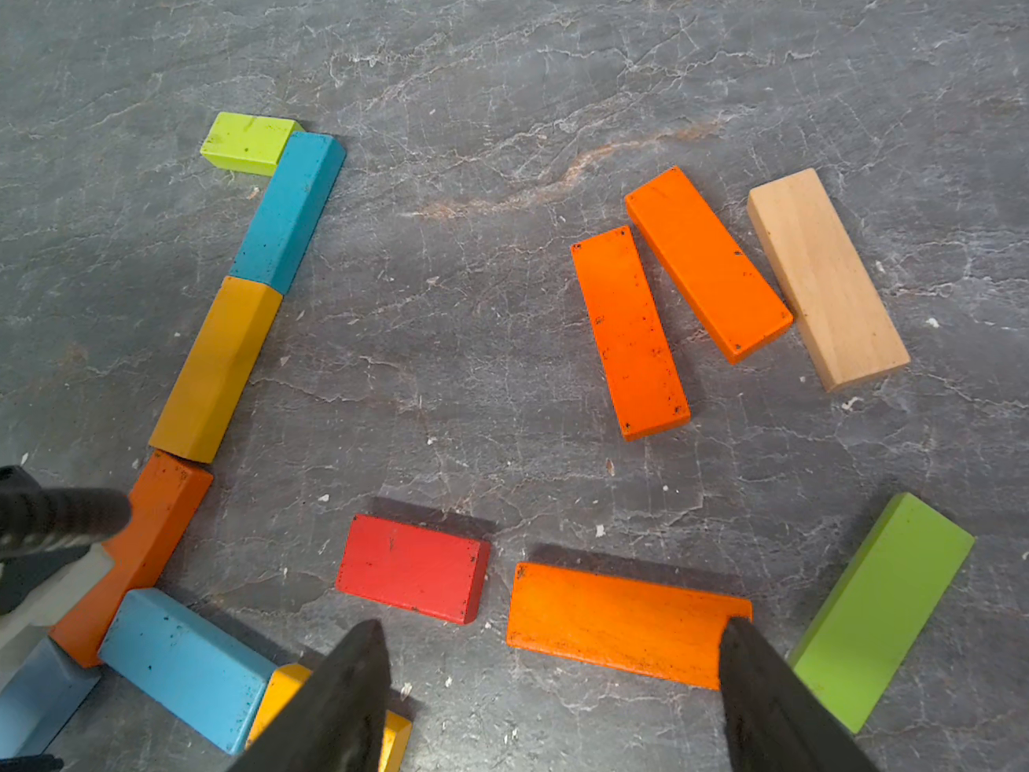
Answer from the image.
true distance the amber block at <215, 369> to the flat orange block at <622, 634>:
235mm
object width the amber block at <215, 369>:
32mm
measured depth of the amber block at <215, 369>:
275mm
